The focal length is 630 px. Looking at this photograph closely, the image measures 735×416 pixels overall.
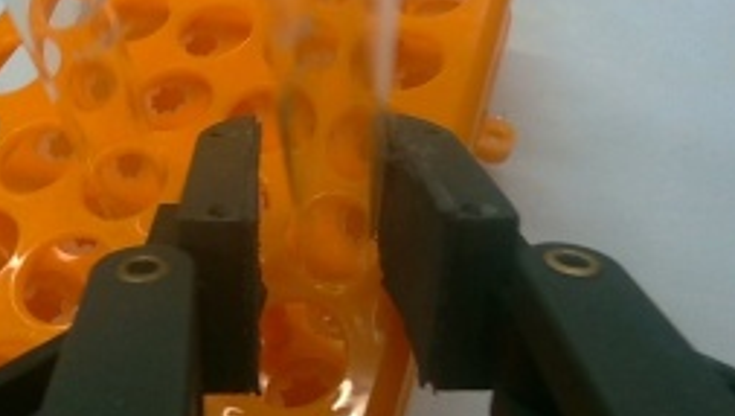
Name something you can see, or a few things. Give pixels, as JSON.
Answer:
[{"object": "clear glass tube", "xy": [329, 4]}]

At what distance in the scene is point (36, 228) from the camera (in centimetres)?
11.7

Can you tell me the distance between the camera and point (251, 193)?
0.268 ft

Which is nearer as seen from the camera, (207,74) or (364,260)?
(364,260)

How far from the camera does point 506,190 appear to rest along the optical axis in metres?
0.177

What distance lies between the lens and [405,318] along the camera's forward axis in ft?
0.309

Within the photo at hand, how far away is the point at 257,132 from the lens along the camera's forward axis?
0.100 meters

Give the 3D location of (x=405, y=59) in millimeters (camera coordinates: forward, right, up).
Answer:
(139, 8, 32)

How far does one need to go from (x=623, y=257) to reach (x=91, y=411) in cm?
14.4

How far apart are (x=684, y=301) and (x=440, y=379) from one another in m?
0.100

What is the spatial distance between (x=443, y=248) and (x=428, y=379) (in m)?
0.019

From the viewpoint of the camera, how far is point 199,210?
77 mm

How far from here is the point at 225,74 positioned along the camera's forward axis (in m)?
0.137

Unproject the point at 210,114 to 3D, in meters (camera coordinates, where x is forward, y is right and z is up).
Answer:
(0.131, -0.034, 0.020)

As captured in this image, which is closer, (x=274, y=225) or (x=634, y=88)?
(x=274, y=225)

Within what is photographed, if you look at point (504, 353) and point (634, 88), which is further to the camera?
point (634, 88)

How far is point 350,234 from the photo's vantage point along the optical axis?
0.095 m
